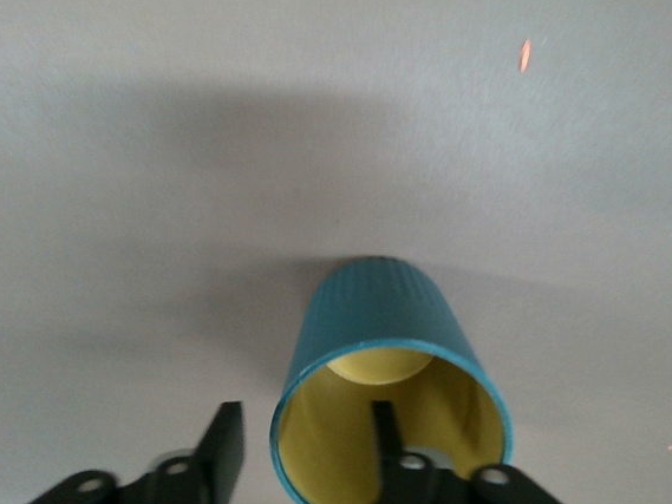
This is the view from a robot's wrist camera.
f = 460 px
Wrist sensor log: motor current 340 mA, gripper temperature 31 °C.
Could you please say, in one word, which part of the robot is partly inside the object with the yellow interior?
Finger
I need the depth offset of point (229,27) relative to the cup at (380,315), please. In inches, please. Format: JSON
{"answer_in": 1.4}
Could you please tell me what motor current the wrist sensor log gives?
340 mA
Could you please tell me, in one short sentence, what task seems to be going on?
The gripper seems to be grasping or releasing a cup by its wall.
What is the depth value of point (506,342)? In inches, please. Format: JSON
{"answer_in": 9.0}
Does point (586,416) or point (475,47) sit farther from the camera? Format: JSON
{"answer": "point (586,416)"}
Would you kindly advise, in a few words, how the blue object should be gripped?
Gently, by the rim.
